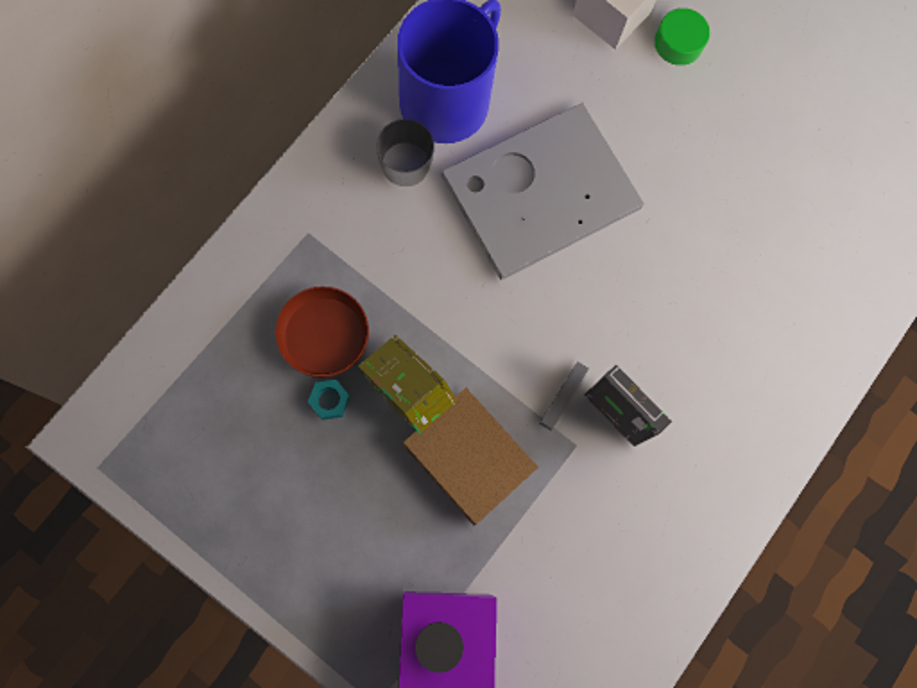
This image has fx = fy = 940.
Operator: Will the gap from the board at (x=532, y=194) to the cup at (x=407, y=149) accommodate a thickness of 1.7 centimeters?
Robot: no
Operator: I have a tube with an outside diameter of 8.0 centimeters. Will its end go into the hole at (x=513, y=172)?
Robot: no
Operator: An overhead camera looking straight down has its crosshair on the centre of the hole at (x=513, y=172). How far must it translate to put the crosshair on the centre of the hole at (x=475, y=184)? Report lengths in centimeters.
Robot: about 3.8 centimeters
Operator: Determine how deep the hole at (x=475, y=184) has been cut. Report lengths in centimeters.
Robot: about 1.0 centimeters
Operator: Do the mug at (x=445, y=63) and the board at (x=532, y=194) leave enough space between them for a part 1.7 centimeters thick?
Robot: yes
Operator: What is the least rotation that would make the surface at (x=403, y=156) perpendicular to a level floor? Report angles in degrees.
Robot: about 90°
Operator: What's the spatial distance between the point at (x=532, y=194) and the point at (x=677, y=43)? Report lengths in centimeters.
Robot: about 21.3 centimeters
